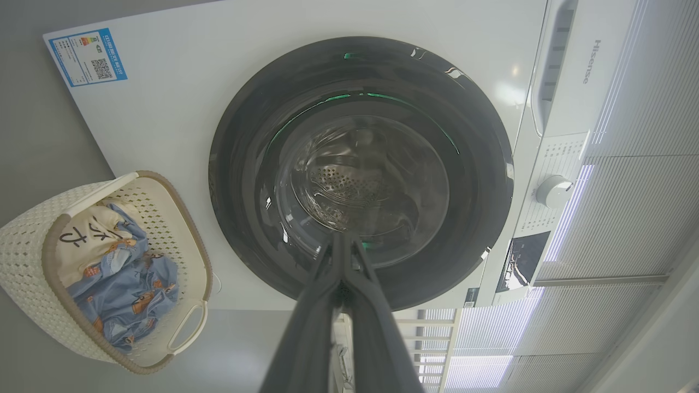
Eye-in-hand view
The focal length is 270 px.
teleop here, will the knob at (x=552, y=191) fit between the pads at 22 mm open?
Nope.
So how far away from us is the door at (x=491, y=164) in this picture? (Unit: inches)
15.3 in.
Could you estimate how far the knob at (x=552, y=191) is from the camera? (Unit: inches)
17.2 in.
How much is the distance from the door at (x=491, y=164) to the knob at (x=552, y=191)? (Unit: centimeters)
14.0 cm.
